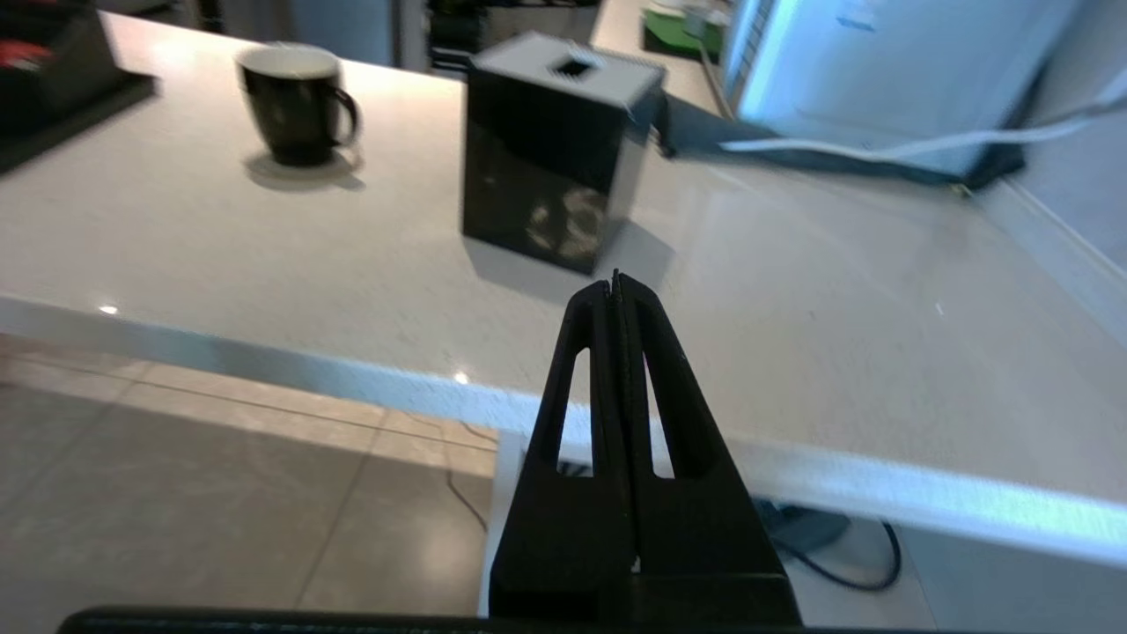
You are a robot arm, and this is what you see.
The black cup — how wide is it in reality? Answer in centimetres. Answer in a sentence.
=> That'd be about 7.9 cm.
